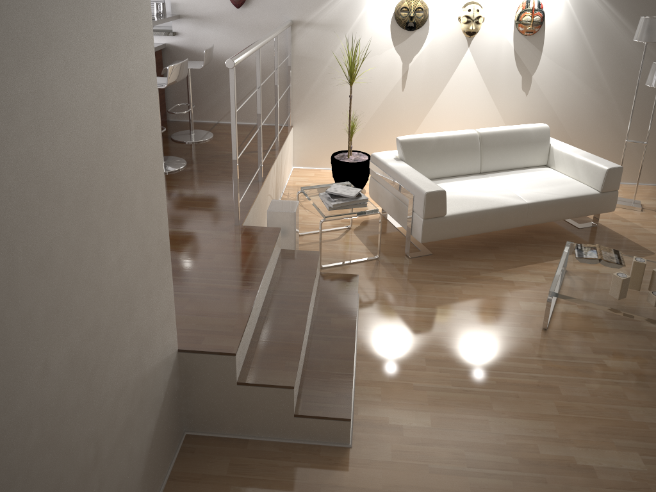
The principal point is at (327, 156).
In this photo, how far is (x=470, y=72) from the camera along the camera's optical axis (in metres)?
5.38

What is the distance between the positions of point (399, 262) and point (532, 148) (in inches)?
66.0

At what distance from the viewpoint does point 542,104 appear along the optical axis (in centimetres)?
542

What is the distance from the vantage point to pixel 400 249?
13.8ft

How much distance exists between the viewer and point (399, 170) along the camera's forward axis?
4176mm

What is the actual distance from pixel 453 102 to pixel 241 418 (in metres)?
3.80

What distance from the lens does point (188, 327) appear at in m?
2.54

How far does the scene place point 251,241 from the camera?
10.9ft

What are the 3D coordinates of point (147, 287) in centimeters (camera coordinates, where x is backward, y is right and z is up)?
(-202, -65, -47)

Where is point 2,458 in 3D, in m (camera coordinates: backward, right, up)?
(-1.23, -0.71, -0.66)

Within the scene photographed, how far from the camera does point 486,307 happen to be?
352 centimetres

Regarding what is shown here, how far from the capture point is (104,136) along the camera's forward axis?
64.4 inches

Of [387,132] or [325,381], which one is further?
[387,132]

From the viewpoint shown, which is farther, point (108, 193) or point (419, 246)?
point (419, 246)

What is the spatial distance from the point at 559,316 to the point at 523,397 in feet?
2.69

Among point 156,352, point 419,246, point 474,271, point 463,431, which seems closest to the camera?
point 156,352

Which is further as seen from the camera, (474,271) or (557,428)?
(474,271)

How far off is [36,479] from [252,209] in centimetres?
251

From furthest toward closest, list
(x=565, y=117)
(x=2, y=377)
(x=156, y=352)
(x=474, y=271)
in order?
(x=565, y=117) > (x=474, y=271) > (x=156, y=352) > (x=2, y=377)

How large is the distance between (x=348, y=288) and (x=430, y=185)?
964mm

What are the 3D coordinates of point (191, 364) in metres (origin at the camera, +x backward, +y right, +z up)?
(-2.42, -0.59, -0.90)

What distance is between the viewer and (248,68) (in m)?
5.54

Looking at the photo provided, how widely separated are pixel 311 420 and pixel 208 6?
4047 mm
